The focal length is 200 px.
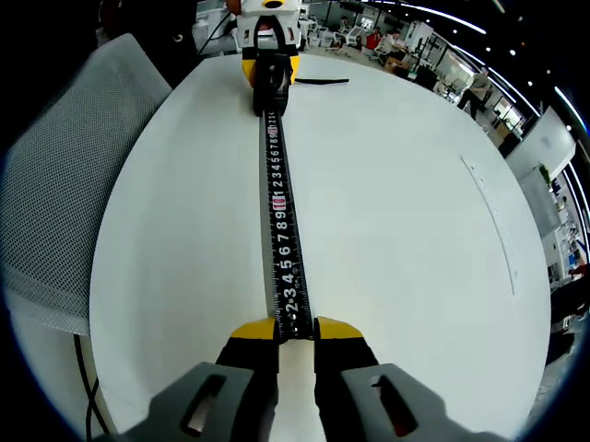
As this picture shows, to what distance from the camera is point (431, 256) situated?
0.166m

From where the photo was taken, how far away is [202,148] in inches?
7.35

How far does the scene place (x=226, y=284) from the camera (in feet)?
0.432

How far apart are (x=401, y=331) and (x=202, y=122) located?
320 mm

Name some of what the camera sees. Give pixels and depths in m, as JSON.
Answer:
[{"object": "case", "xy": [268, 78], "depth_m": 0.181}, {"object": "numbered blade", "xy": [280, 212], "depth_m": 0.151}]

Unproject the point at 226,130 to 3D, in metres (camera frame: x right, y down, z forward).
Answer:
(-0.086, -0.118, 0.205)

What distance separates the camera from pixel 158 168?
0.554 ft

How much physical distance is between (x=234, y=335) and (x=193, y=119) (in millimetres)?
266

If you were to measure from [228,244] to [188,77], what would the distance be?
16.64 inches

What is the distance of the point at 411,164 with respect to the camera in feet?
0.741

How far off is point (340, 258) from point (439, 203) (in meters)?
0.165

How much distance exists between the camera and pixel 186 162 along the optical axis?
176 millimetres

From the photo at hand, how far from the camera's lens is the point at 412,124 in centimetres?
28.9

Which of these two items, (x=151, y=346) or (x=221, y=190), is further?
(x=221, y=190)

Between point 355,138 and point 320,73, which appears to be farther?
point 320,73

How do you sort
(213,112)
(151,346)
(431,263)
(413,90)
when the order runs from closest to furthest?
1. (151,346)
2. (431,263)
3. (213,112)
4. (413,90)

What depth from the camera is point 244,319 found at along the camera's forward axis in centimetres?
12.2

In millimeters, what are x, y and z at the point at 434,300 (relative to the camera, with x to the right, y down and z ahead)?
(133, 71, 146)
